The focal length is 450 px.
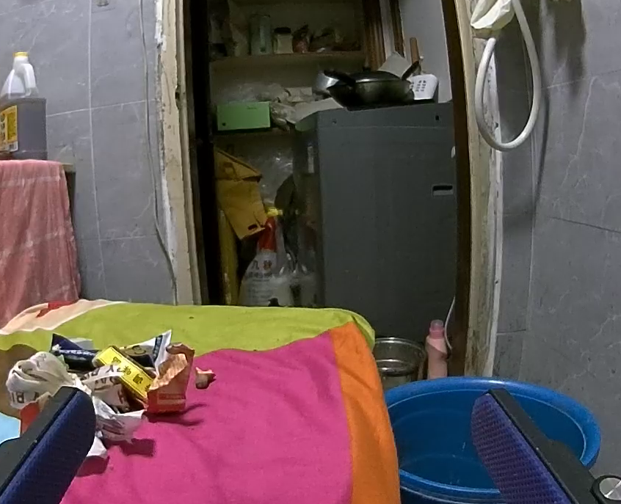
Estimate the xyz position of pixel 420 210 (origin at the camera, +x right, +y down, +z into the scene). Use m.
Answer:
(0.343, -0.127, 1.370)

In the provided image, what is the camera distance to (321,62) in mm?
2128

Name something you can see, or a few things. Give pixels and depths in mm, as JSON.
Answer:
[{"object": "open doorway", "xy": [304, 100], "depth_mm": 2149}, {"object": "blue bucket", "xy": [467, 490], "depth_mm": 309}, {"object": "small metal pot", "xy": [396, 357], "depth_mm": 1291}]

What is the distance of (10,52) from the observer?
81.3cm

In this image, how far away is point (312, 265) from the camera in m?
1.563

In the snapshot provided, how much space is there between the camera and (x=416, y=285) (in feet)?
4.596

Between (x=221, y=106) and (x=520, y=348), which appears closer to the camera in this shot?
(x=520, y=348)

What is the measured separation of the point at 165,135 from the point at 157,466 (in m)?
0.789

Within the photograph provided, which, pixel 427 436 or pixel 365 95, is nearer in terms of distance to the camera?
pixel 427 436

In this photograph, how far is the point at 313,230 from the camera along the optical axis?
147.0 cm

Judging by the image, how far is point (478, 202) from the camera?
3.373ft

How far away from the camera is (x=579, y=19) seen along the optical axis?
69.5 centimetres

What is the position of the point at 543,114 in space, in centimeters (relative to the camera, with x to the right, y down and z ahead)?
(53.8, -31.3, 90.3)

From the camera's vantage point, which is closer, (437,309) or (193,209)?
(193,209)

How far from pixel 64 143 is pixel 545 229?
1.106 meters

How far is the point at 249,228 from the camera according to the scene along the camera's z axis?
1.900 metres

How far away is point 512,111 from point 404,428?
77.4cm

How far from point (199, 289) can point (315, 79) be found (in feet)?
4.912
